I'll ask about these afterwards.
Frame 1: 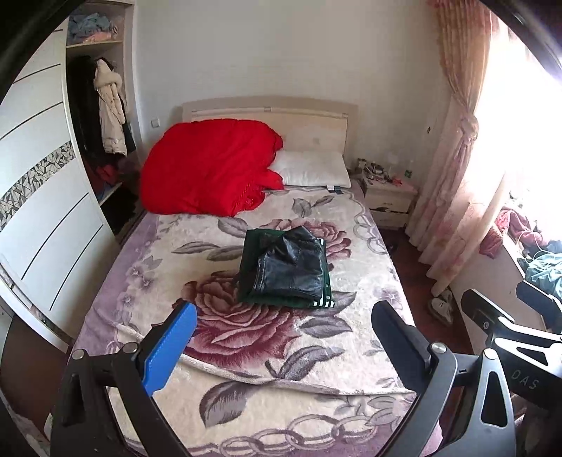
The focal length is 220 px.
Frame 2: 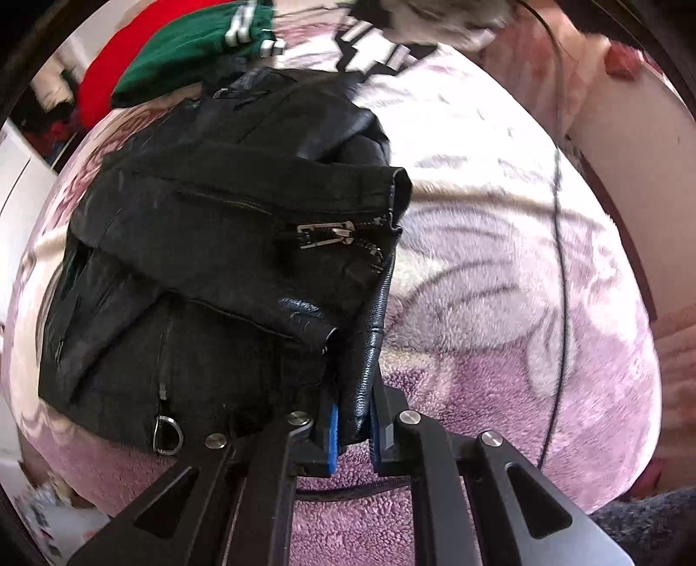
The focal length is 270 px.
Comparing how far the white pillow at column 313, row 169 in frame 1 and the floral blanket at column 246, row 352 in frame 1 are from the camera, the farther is the white pillow.
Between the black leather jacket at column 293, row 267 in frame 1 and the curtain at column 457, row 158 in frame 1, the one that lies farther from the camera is the curtain.
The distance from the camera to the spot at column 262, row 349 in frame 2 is 12.6 cm.
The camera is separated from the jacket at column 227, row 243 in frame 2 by 13.5 cm.
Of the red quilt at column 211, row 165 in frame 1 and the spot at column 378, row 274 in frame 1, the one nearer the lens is the spot at column 378, row 274 in frame 1.
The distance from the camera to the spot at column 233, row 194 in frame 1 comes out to 102.9 cm.
